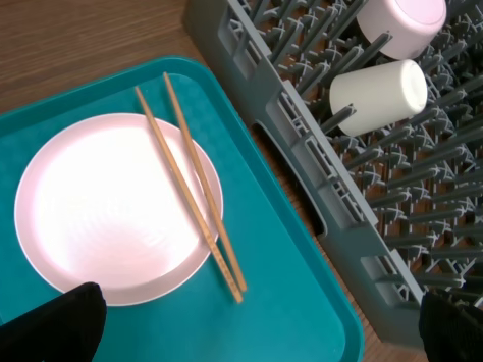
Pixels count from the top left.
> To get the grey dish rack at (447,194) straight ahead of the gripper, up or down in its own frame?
down
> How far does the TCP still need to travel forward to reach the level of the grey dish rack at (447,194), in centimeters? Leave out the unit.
31.4
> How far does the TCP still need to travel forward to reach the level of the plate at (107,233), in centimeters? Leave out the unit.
19.5
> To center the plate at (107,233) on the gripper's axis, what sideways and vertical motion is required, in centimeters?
left by 15.1, down by 11.1
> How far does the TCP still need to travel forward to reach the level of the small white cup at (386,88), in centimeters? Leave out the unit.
27.4
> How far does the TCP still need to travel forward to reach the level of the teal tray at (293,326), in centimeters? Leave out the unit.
18.6
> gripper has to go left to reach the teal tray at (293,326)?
No.
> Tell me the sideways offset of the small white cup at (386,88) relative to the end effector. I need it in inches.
right by 4.9
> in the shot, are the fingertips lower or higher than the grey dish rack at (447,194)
Lower.
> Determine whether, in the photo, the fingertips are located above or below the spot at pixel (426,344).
Above.
